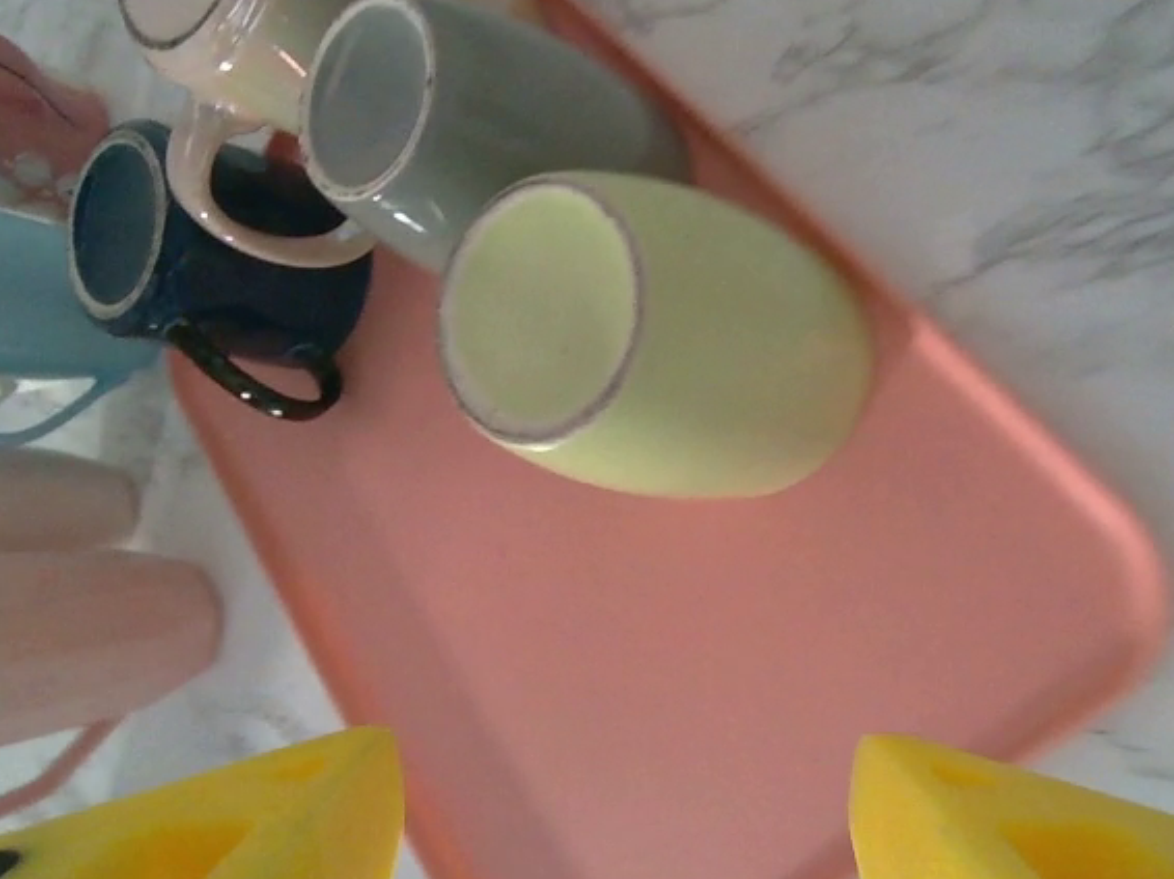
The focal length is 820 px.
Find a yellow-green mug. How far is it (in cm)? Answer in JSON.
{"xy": [644, 336], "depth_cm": 15.8}
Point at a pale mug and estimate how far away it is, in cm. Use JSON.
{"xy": [229, 23], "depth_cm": 21.7}
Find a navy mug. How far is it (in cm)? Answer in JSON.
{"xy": [150, 274], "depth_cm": 28.9}
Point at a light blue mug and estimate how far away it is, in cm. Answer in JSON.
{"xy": [25, 330], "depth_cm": 38.1}
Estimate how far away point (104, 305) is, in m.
0.30
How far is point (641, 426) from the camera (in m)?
0.17
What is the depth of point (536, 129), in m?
0.21
